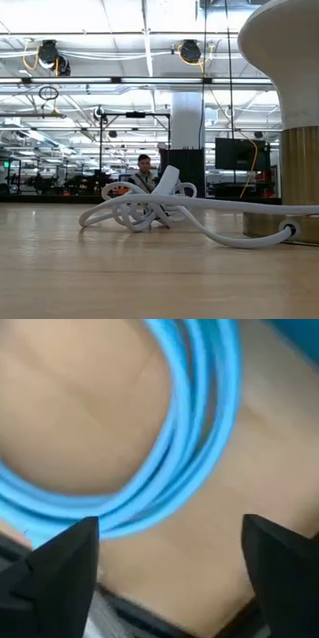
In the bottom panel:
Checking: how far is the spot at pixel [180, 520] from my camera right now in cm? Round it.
about 19 cm
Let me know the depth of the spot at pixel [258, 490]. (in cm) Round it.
about 18 cm
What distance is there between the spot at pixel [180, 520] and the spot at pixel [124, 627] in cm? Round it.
about 7 cm
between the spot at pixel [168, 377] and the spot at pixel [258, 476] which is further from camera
the spot at pixel [258, 476]
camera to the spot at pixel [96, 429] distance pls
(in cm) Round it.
about 16 cm
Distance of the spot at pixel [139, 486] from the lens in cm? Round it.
about 16 cm
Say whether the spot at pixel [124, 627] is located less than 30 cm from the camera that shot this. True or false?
true
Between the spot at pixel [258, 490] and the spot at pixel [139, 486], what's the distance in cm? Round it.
about 6 cm
